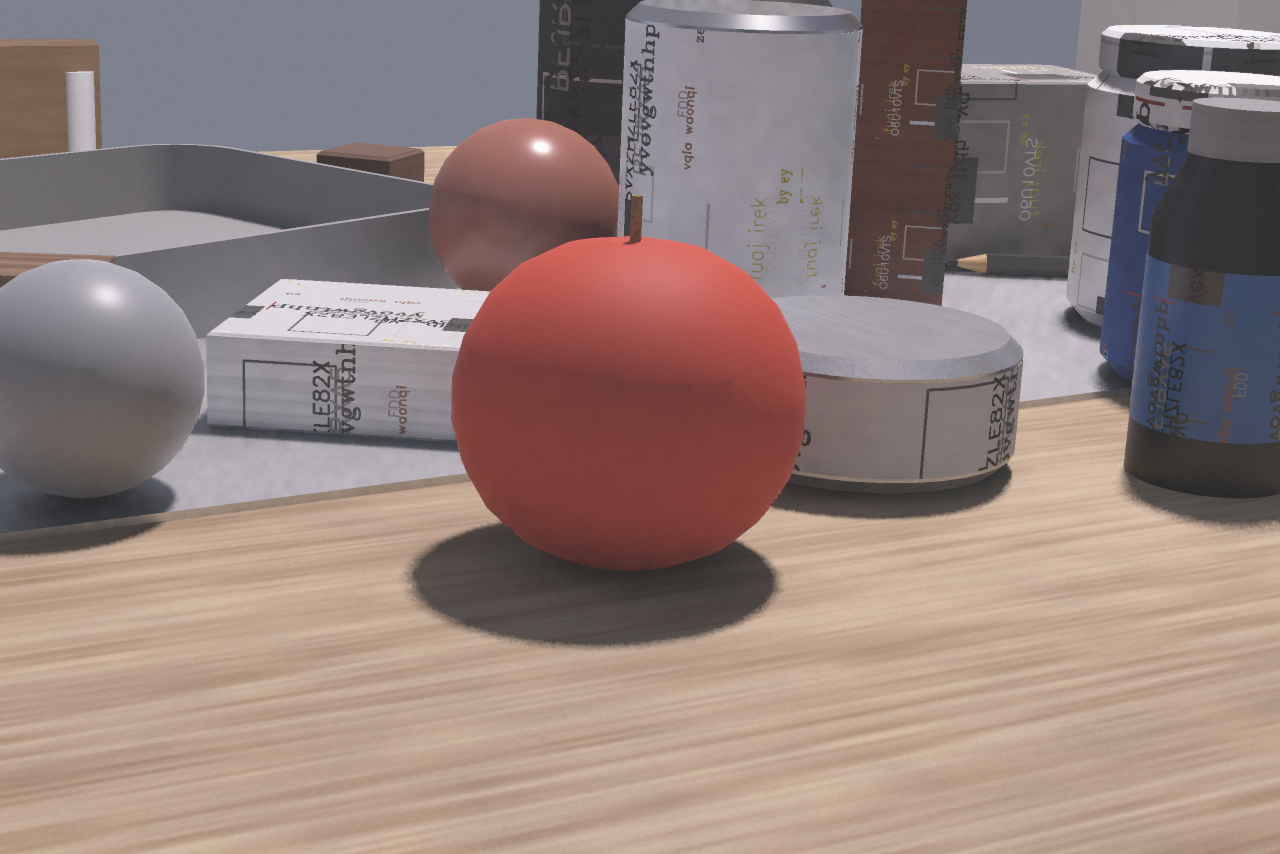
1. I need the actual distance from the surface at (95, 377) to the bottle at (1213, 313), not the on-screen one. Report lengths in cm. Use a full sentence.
A straight line from the surface at (95, 377) to the bottle at (1213, 313) would be 27.9 centimetres long.
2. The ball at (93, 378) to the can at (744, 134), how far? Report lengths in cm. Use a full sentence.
The estimated distance from the can at (744, 134) to the ball at (93, 378) is 22.9 centimetres.
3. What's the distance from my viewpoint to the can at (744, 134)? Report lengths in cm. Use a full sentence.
Looking through the camera, the can at (744, 134) is about 60.5 centimetres away.
